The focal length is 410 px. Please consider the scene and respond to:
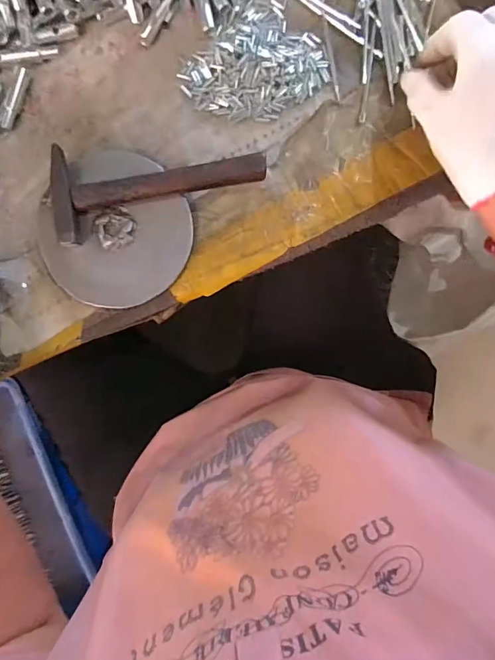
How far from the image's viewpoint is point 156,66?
0.34 m

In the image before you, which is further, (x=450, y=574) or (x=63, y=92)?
(x=63, y=92)

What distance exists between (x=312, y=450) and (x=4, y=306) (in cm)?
27.9

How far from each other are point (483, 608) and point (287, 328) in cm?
34.4

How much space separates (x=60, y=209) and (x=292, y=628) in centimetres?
32.3

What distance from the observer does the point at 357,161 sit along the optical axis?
0.35m

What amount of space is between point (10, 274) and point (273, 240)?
225 millimetres

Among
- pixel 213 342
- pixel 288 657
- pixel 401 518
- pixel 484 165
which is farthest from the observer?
pixel 213 342

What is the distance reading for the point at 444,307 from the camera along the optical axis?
0.68 meters

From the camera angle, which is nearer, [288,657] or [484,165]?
[288,657]

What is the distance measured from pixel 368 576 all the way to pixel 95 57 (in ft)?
1.36

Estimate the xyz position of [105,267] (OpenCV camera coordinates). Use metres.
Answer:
(-0.119, -0.053, 0.347)

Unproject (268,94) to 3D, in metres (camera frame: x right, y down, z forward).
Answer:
(0.018, -0.198, 0.349)

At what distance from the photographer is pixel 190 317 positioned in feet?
1.95

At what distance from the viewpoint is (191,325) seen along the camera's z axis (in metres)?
0.60

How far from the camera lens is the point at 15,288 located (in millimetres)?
349

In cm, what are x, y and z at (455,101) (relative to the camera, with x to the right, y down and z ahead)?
(14.3, -15.7, 28.3)

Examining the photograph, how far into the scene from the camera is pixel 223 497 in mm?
301

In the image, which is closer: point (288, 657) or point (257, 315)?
point (288, 657)

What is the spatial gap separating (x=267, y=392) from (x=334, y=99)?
10.60 inches

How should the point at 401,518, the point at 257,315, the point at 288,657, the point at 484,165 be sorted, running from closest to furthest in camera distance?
1. the point at 288,657
2. the point at 401,518
3. the point at 484,165
4. the point at 257,315

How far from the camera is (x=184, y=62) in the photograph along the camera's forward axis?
339 millimetres

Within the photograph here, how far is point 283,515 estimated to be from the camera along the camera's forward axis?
268mm
